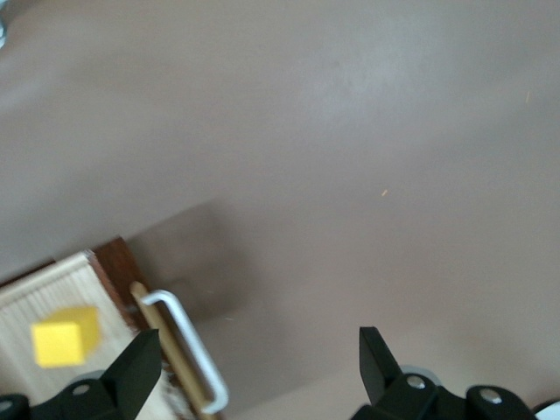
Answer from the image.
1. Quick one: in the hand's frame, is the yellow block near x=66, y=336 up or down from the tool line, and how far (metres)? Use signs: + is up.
-0.10
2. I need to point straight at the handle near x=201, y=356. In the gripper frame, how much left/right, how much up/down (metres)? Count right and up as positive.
(-0.09, -0.14)
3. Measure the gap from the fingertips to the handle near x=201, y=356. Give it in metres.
0.29
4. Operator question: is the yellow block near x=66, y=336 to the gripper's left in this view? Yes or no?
Yes
